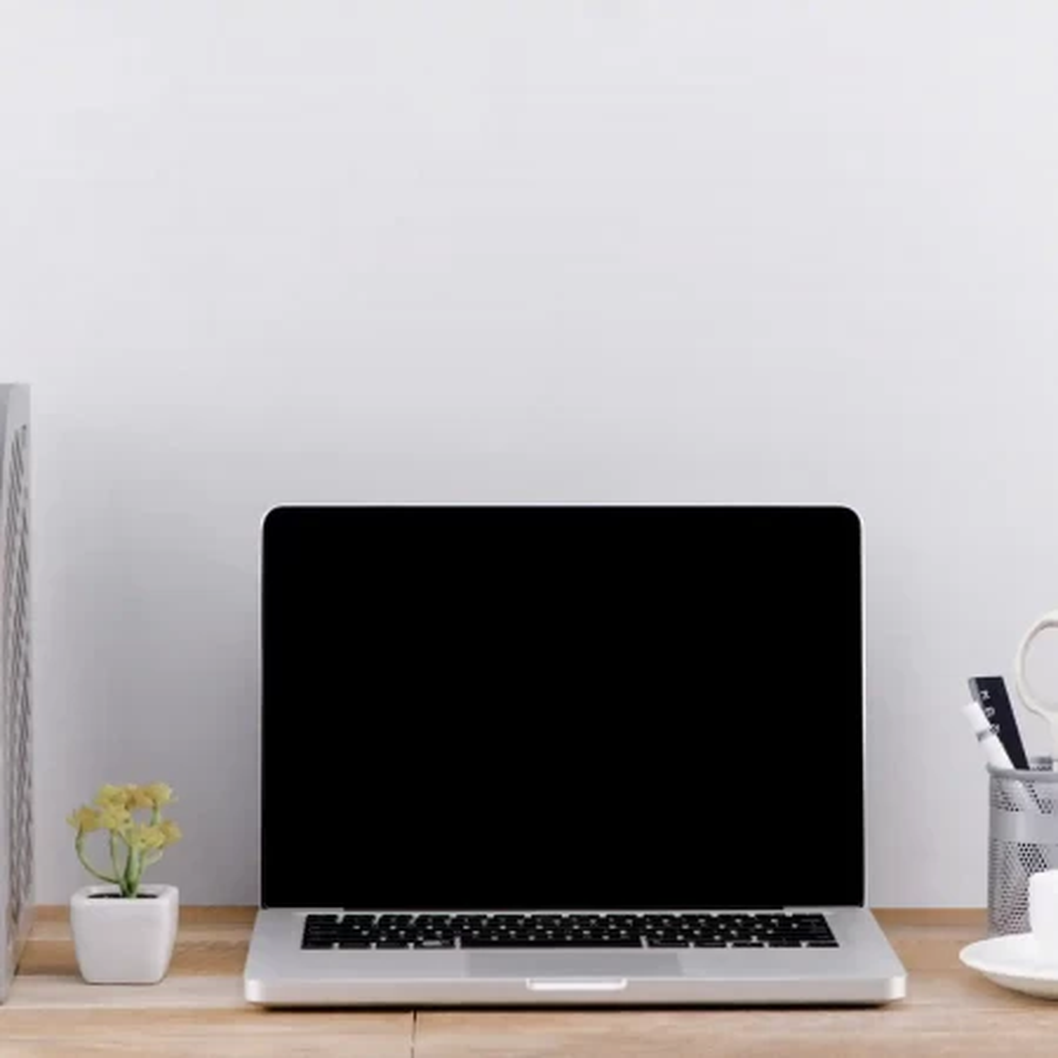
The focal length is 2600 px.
The depth at the potted plant is 1.33 m.
The segment joining the laptop keyboard near column 570, row 932 and the laptop trackpad near column 574, row 965 has a length of 0.05 m.
The depth of the laptop keyboard is 1.34 m.
By my estimate, point column 685, row 610 is 1.40 m from the camera.
The laptop is at a depth of 1.39 m.
The picture puts the white pen near column 998, row 758 at a depth of 1.37 m.
The vector from point column 685, row 610 to the white ceramic pot near column 123, row 934 has a length of 0.34 m.
